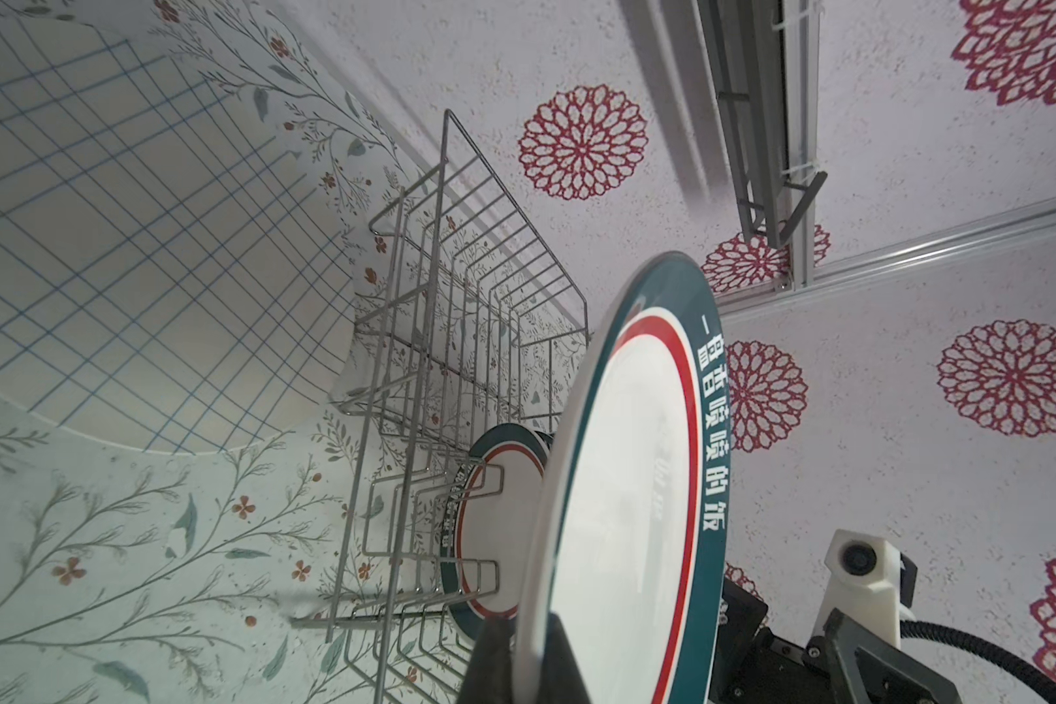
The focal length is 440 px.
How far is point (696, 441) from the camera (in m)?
0.215
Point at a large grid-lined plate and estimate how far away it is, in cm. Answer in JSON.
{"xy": [142, 277], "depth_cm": 27.0}
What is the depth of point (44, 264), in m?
0.234
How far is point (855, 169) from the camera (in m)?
0.603
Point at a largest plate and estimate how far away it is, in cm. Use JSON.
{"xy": [629, 539], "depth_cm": 19.1}
